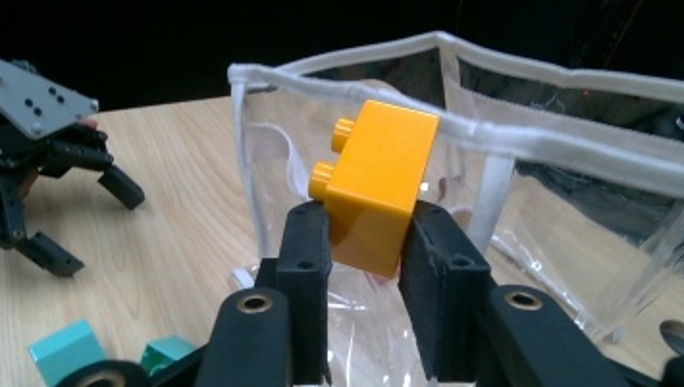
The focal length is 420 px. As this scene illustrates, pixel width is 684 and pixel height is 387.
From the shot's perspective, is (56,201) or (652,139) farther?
(56,201)

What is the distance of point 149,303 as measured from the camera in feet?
0.99

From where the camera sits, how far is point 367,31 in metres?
1.61

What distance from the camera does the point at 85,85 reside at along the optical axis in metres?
1.29

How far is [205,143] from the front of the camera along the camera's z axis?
485mm

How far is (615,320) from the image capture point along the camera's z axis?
361 mm

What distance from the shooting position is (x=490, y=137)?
0.15 meters

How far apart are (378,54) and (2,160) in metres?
0.28

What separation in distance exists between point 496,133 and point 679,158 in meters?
0.20

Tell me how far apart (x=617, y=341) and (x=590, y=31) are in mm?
1850

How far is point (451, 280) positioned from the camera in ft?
0.24

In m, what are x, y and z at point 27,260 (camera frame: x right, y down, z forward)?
(-0.244, 0.052, 0.316)

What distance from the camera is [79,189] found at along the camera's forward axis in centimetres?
39.0

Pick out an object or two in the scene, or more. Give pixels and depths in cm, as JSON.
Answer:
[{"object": "orange brick", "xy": [376, 180], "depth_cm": 10.4}]

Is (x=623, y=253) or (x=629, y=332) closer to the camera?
(x=629, y=332)

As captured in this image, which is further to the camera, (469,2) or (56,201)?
(469,2)

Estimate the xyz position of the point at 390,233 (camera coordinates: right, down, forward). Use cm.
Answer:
(1.2, 1.0, 10.3)

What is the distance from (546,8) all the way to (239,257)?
58.14 inches
